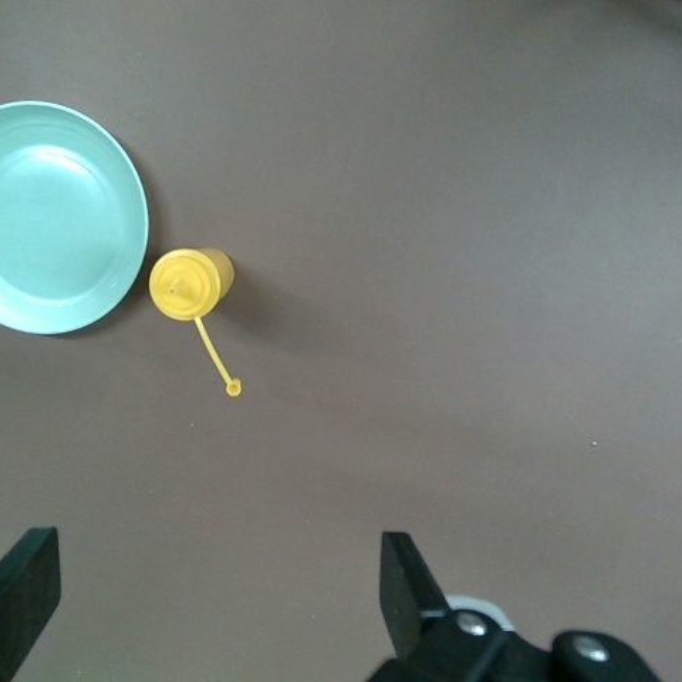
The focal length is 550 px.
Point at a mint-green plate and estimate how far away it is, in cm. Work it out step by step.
Location: (40, 223)
Endpoints: (37, 103), (37, 333)
Apparent size = 333 - 103 = 230 px
Real size ≈ 19.8 cm
Depth = focal length · real size / apparent size = 550 · 19.8 / 230 = 47.3 cm
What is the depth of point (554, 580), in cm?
54.3
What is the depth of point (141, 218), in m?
0.48
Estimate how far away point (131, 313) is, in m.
0.52
